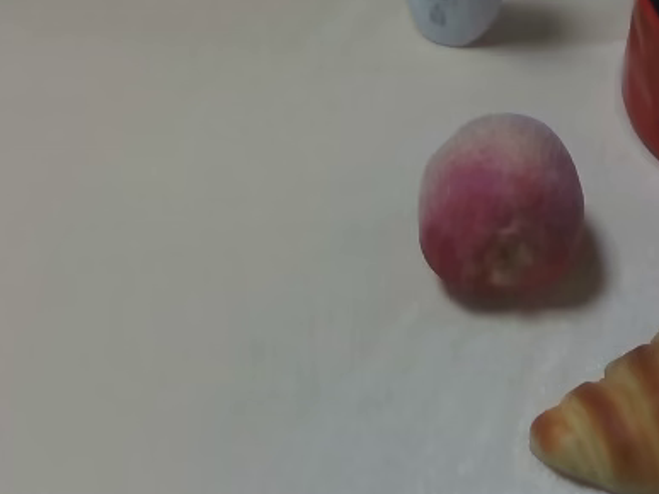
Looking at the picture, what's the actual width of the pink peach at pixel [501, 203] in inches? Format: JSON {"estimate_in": 2.5}
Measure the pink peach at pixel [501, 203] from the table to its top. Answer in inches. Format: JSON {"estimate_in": 2.6}
